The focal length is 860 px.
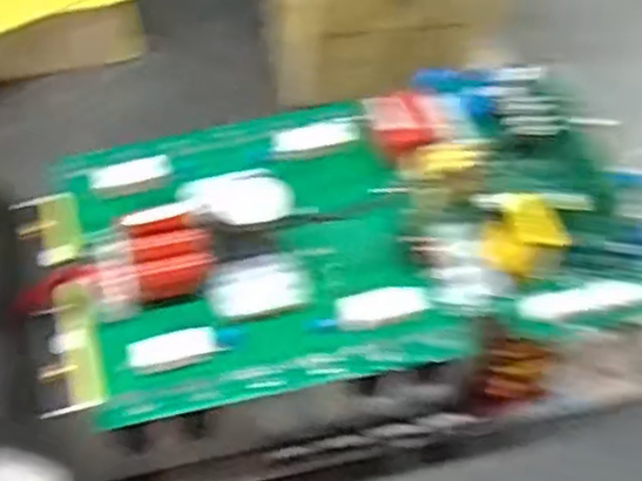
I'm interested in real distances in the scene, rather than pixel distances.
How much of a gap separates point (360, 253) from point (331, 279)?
1.8 centimetres

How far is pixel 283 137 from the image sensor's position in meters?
0.366

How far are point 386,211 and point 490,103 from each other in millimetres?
71

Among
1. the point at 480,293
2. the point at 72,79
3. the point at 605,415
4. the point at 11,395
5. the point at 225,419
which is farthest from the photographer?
the point at 72,79

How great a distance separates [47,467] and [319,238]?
0.133 meters

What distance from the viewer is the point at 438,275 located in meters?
0.342

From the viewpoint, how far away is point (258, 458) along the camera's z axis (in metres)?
0.385

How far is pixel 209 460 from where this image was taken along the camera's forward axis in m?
0.376

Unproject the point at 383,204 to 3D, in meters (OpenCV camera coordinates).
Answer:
(0.023, -0.014, 0.352)

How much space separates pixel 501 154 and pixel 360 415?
5.04 inches

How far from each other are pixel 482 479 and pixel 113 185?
0.675 feet

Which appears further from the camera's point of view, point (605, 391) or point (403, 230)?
point (605, 391)

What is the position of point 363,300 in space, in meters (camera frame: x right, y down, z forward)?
(0.014, 0.022, 0.323)

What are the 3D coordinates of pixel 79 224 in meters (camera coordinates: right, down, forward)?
(-0.098, -0.006, 0.338)

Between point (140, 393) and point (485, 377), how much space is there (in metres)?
0.159

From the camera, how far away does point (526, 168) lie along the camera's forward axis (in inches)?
14.31

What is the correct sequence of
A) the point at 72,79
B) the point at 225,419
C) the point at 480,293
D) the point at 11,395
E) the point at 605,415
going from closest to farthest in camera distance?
1. the point at 11,395
2. the point at 480,293
3. the point at 225,419
4. the point at 605,415
5. the point at 72,79

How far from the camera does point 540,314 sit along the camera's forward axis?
0.336 m

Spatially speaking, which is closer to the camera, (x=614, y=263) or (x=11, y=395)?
(x=11, y=395)

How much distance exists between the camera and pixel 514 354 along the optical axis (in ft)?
1.251

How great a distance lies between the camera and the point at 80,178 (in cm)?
34.7

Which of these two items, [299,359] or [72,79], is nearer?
[299,359]

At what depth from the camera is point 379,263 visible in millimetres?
340
